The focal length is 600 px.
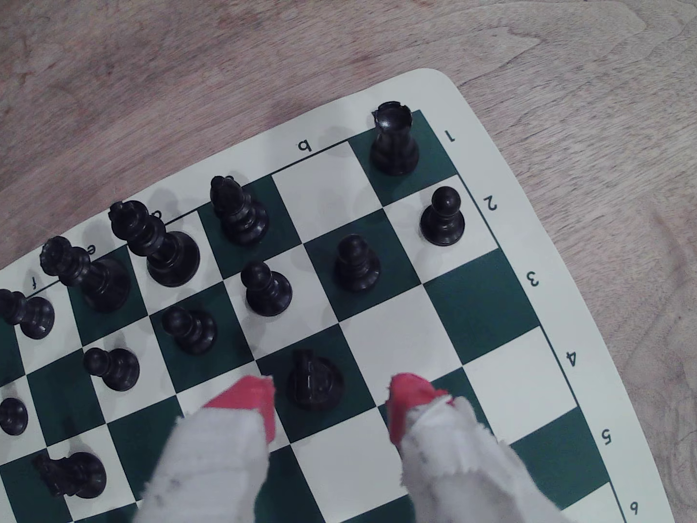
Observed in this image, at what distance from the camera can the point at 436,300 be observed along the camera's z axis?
242 mm

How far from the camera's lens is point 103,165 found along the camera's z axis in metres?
0.279

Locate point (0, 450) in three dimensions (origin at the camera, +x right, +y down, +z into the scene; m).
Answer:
(-0.172, 0.093, 0.235)

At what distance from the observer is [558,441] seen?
219 millimetres

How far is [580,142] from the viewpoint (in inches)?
10.29

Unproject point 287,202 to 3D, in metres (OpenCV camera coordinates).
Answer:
(-0.027, -0.026, 0.262)

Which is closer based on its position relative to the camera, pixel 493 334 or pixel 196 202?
pixel 493 334

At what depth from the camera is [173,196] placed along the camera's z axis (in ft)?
0.878

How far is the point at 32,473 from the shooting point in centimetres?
23.1

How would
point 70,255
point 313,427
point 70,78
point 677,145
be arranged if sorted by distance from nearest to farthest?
point 70,255
point 313,427
point 677,145
point 70,78

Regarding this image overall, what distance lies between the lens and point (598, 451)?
0.709 feet

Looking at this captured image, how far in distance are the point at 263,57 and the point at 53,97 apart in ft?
0.424

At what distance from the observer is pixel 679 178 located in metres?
0.252

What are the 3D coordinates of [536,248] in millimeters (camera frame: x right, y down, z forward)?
(80, -6, 246)

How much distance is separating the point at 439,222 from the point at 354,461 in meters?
0.101

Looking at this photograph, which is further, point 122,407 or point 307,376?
point 122,407

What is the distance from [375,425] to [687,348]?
0.145m

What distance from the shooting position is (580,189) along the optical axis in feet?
0.831

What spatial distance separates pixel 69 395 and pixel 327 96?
0.187 metres

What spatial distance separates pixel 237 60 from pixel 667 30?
253 mm

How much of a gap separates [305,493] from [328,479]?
0.036ft

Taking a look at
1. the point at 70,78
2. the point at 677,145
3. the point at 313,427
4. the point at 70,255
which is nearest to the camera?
the point at 70,255

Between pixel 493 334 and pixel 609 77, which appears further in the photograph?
pixel 609 77
